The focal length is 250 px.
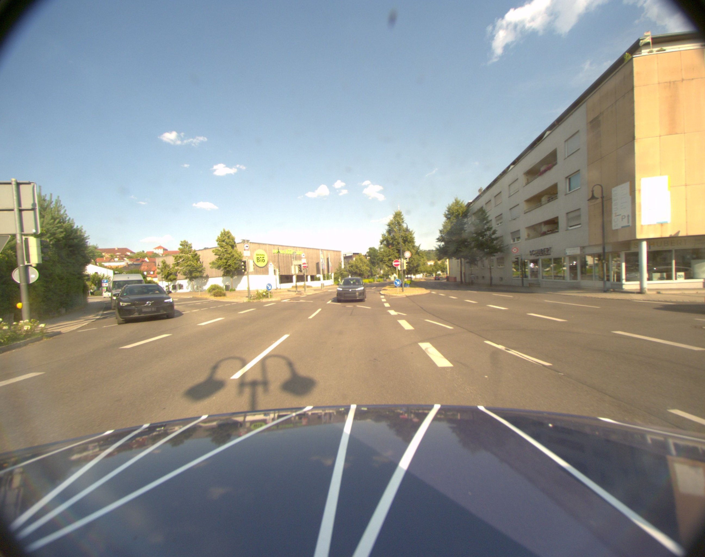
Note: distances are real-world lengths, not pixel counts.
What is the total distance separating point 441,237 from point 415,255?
320 inches

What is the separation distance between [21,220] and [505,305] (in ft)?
65.1

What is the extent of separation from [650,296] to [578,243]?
5970mm

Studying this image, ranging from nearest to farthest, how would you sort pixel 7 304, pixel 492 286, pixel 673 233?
pixel 7 304 → pixel 673 233 → pixel 492 286

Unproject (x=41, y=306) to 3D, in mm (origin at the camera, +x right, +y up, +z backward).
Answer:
(-16289, -1301, -12922)

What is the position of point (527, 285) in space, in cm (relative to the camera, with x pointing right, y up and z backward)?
(1816, -43, -2584)

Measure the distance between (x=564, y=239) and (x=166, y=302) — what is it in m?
26.8

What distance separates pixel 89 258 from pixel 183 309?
15.8 m

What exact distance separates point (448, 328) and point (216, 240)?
39.5 metres

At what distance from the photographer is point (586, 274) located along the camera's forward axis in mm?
19174

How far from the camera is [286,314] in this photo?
1222 centimetres

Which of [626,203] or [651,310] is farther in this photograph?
[626,203]

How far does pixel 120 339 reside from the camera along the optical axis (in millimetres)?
7862

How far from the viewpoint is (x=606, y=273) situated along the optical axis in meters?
15.6

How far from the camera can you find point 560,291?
1874 centimetres

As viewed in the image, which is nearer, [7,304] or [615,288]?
[7,304]

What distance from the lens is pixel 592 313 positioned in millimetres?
9485

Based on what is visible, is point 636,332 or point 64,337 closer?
point 636,332

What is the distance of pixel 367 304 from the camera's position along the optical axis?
14965 millimetres

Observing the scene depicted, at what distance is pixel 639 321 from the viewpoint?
7689 mm

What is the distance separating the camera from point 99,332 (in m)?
9.14

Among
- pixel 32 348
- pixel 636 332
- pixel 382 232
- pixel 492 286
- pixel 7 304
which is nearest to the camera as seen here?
pixel 636 332

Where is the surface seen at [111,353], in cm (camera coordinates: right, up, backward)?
(-607, -181, -620)
